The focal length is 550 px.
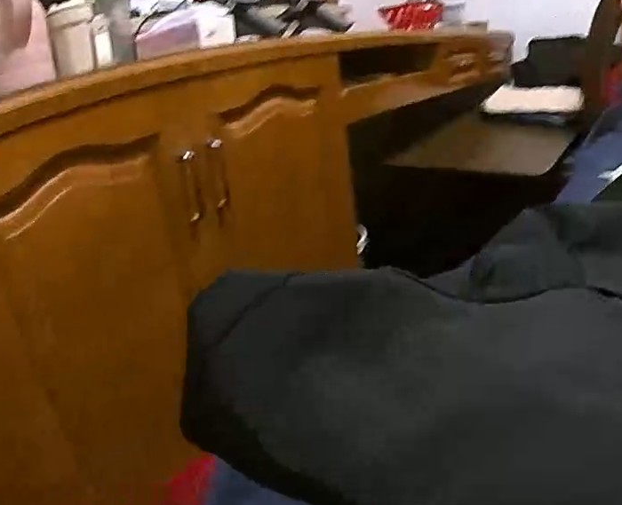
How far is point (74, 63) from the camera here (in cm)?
82.3

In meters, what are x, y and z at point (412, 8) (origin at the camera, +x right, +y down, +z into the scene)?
(0.296, -0.806, 1.633)

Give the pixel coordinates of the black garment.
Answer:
(578,402)

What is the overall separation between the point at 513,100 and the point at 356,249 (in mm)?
787

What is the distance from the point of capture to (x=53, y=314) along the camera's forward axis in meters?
0.559

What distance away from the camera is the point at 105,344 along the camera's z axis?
623mm

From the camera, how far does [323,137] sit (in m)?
0.963

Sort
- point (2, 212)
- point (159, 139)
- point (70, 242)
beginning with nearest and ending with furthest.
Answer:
point (2, 212) < point (70, 242) < point (159, 139)

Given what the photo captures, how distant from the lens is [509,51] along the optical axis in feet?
6.127

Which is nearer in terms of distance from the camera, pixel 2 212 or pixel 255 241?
pixel 2 212

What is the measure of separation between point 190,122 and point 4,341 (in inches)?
14.26

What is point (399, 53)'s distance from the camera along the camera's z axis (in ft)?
4.292

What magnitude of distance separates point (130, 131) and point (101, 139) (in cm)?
4.3

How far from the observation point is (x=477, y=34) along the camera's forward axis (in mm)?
1606

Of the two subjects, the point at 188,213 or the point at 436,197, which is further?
the point at 436,197

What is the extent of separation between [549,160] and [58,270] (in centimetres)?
99.8

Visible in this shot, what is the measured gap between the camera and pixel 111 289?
24.65 inches

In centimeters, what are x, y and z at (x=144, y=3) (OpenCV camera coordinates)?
(-40.9, -60.5, 117.1)
